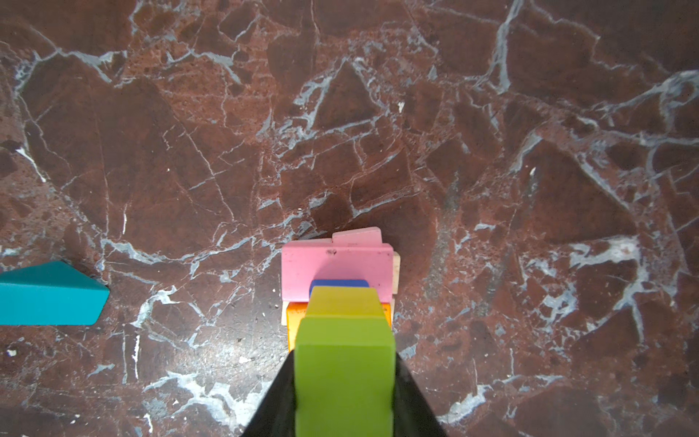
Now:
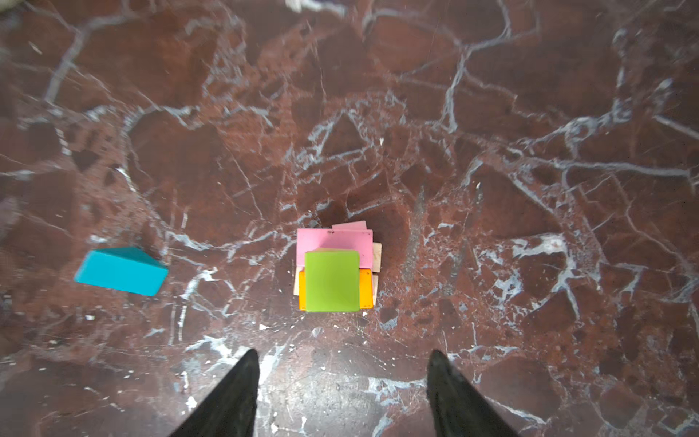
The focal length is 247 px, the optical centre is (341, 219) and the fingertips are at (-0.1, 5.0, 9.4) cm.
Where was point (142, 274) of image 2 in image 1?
[76, 302]
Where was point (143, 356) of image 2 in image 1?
[91, 397]
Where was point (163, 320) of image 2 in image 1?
[111, 354]
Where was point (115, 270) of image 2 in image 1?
[39, 303]
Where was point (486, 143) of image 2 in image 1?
[549, 110]
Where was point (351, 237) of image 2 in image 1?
[362, 259]
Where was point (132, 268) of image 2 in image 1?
[61, 297]
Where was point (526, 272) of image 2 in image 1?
[584, 286]
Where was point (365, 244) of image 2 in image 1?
[383, 270]
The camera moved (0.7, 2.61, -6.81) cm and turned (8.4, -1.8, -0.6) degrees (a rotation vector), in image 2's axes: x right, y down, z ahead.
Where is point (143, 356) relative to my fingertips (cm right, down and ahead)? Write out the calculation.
Match in image 1: (91, 397)
Lens distortion: small
Without the rotation = (91, 397) rotated by (-8.4, 1.8, 0.6) degrees = (74, 448)
Shift in y = 448 - 356 = 92 px
Pixels from centre = 448 - 219 = 229 px
Depth = (focal length × move down - pixels from centre × move ahead) / shift = (247 × 2.61 - 229 × (-6.81)) / 92 = (644.67 - (-1559.49)) / 92 = 2204.16 / 92 = 24.0 cm
Right of the camera ≈ -19.2 cm
Down from the camera ≈ 12.5 cm
Offset = (right, down, depth) - fingertips = (-19.2, 12.5, 24.0) - (-0.1, 5.0, 9.4) = (-19.1, 7.5, 14.6) cm
Between the fingers? no
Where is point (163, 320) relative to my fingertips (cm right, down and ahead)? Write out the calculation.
Match in image 1: (111, 354)
Lens distortion: small
Without the rotation = (111, 354) rotated by (-8.4, 1.8, 0.6) degrees = (102, 398)
Shift in y = 398 - 320 = 78 px
Pixels from centre = 398 - 219 = 179 px
Depth = (focal length × move down - pixels from centre × move ahead) / shift = (247 × 2.61 - 179 × (-6.81)) / 78 = (644.67 - (-1218.99)) / 78 = 1863.66 / 78 = 23.9 cm
Right of the camera ≈ -17.2 cm
Down from the camera ≈ 9.0 cm
Offset = (right, down, depth) - fingertips = (-17.2, 9.0, 23.9) - (-0.1, 5.0, 9.4) = (-17.1, 4.0, 14.5) cm
Between the fingers? no
